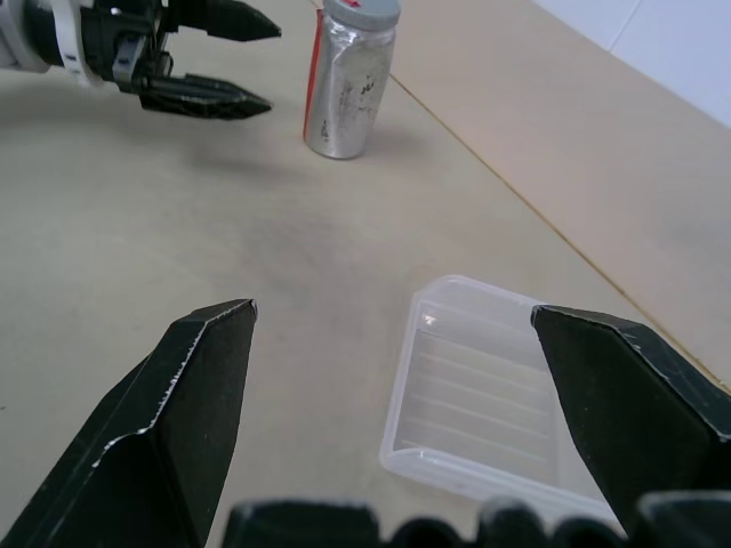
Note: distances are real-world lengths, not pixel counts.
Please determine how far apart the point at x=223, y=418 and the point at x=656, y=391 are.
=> 6.9 centimetres
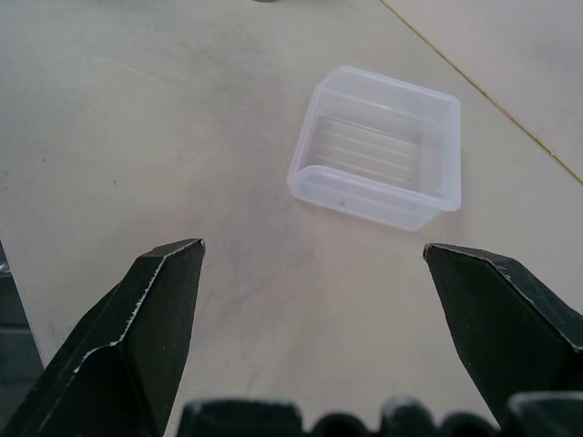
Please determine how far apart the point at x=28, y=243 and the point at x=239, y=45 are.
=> 23.9 centimetres
